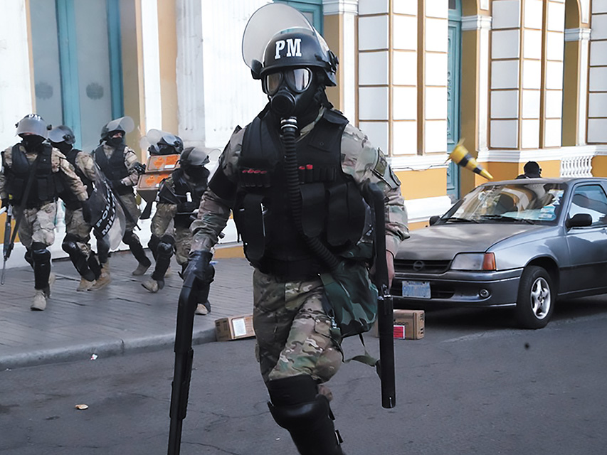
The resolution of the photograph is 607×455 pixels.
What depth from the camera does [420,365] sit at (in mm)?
7004

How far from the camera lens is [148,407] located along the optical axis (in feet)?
19.7

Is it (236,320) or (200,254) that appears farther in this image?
(236,320)

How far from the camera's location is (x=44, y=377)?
22.4 ft

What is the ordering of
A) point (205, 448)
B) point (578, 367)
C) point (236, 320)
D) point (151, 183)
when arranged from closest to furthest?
point (205, 448), point (578, 367), point (236, 320), point (151, 183)

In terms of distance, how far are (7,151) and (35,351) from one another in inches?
109

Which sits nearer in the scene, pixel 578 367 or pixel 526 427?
pixel 526 427

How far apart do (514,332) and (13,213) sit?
5.27 metres

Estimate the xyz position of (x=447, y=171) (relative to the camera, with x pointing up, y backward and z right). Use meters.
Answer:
(1.07, -17.36, 2.76)

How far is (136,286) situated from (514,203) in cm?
442

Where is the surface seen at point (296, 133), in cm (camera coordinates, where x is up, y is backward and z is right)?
(39, -380, -3)

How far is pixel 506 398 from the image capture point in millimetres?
5959

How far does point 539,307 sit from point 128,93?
23.2 feet

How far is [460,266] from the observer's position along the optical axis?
27.0ft

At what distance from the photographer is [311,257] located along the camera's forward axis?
3.91 m

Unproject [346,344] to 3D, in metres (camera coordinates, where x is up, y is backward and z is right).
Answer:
(-1.03, -7.96, 0.38)

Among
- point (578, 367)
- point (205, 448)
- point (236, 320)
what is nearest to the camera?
point (205, 448)

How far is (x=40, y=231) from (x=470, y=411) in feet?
17.7

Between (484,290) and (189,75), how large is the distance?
649cm

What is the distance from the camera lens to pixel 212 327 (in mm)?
8301

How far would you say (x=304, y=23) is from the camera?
172 inches

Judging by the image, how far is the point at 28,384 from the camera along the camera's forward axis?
261 inches

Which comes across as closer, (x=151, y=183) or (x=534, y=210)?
(x=534, y=210)
